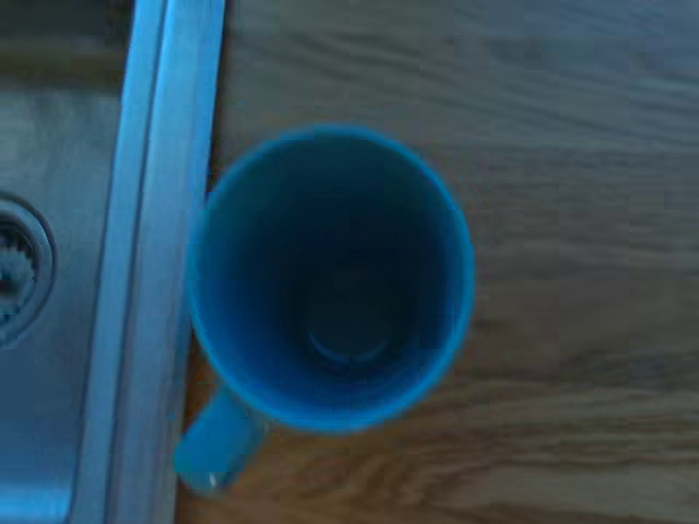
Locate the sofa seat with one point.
I can't spot any sofa seat.
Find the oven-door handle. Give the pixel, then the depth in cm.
The camera can't see the oven-door handle from here.
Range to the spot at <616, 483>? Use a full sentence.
From where the picture was taken, the spot at <616, 483> is about 27.4cm away.
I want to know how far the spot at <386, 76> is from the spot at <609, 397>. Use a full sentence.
The real-world distance between the spot at <386, 76> and the spot at <609, 397> is approximately 17.6cm.
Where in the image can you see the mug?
<332, 280>
